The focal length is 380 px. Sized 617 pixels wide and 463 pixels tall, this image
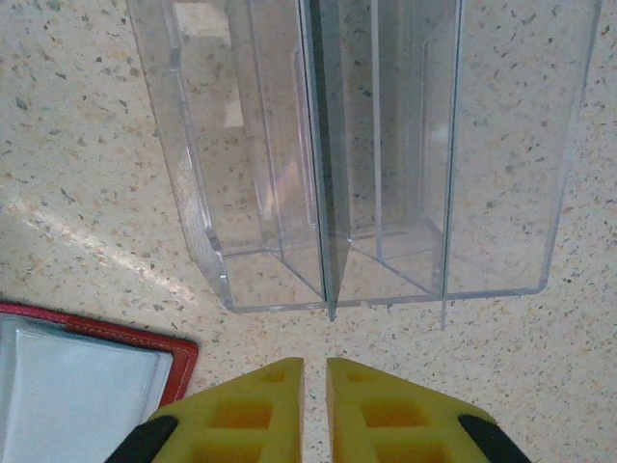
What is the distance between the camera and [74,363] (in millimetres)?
164

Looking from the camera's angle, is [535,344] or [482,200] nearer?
[482,200]

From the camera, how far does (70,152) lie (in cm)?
13.9

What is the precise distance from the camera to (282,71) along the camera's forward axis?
0.454ft

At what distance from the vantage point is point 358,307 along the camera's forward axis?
7.37 inches

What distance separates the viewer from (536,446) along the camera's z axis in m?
0.259

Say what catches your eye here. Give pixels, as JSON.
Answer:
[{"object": "clear box", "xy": [386, 145]}]

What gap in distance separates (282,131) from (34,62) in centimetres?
8.7

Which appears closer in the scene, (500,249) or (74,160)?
(74,160)

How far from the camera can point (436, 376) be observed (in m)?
0.216

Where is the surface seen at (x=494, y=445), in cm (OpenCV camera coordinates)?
(2.7, 3.1, 5.5)

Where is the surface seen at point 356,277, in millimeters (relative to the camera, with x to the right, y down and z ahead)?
(22, 20, 177)

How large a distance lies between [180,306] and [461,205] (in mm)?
136

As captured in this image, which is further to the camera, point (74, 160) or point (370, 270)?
point (370, 270)

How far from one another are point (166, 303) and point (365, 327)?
0.098 meters

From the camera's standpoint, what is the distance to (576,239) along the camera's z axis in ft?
0.626

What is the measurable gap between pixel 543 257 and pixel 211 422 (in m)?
0.187

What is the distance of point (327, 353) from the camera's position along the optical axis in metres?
0.196
